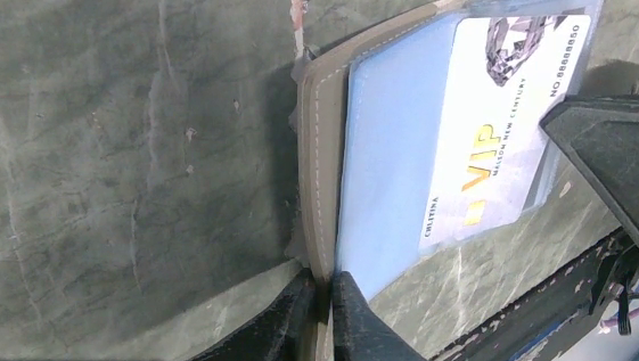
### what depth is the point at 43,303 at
11.6 cm.

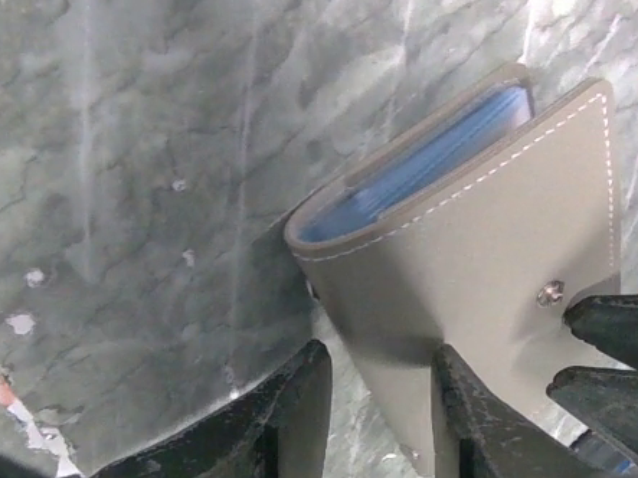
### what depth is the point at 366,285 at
13.0 cm.

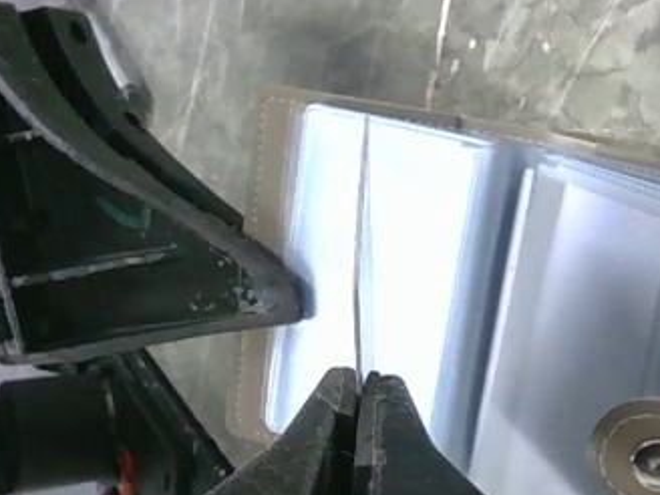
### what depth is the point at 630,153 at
18.8 cm.

